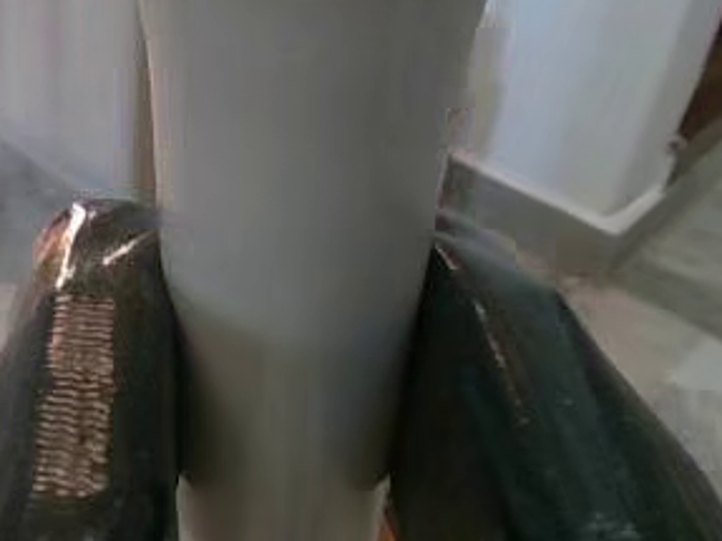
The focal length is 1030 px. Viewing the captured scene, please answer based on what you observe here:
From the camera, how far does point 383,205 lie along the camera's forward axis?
7.2 cm

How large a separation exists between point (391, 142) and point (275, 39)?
0.01 meters

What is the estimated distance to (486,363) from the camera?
75 mm

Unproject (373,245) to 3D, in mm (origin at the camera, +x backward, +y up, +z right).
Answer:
(-72, 2, 1)

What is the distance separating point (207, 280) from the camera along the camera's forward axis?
0.07 m

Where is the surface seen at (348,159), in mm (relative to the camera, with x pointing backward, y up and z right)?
(-67, 7, -1)

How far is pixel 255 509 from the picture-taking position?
0.09 metres

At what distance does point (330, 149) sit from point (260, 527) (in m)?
0.04

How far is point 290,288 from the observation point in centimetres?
7.3

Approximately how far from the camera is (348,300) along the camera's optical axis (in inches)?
2.93

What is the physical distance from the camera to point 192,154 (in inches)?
2.79

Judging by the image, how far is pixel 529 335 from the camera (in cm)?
7.9

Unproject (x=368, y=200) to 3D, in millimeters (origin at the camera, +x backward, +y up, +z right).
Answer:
(-70, 5, 0)

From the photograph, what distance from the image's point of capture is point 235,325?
7.7 centimetres

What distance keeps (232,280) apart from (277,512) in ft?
0.09
